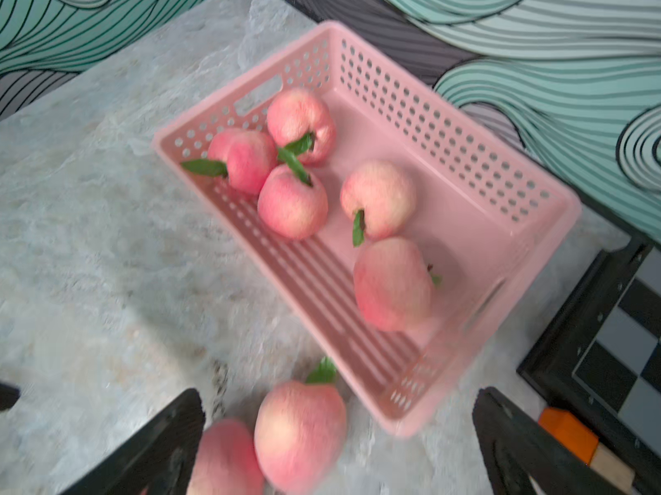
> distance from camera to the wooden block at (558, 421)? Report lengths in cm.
Roughly 24.3 cm
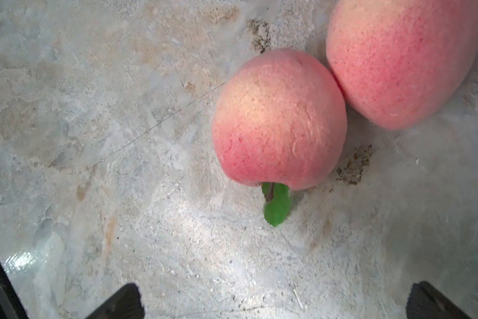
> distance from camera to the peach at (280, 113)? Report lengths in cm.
Roughly 12.3 cm
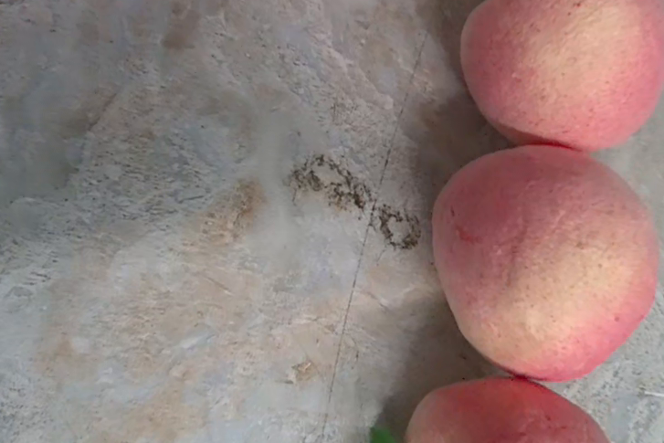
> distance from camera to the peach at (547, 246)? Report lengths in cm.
Roughly 18.8 cm
